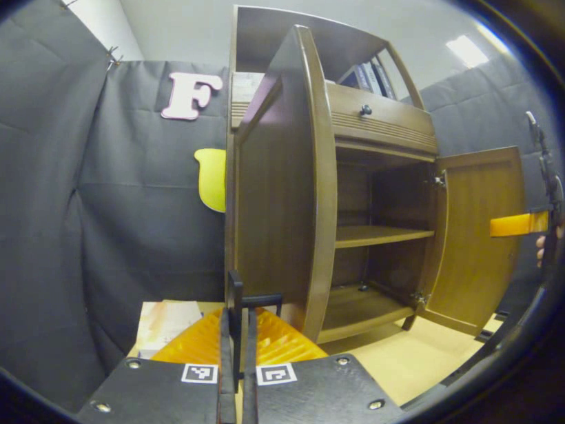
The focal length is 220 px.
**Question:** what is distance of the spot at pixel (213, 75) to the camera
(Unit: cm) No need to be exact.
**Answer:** About 93 cm

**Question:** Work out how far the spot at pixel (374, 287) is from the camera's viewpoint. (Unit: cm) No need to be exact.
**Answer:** About 81 cm

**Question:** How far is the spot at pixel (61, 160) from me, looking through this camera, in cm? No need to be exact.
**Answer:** About 46 cm

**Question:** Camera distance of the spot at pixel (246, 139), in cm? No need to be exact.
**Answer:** About 31 cm

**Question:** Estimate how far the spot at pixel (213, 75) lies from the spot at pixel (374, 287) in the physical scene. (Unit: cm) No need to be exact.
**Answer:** About 139 cm

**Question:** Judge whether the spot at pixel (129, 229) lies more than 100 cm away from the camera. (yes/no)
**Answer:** No

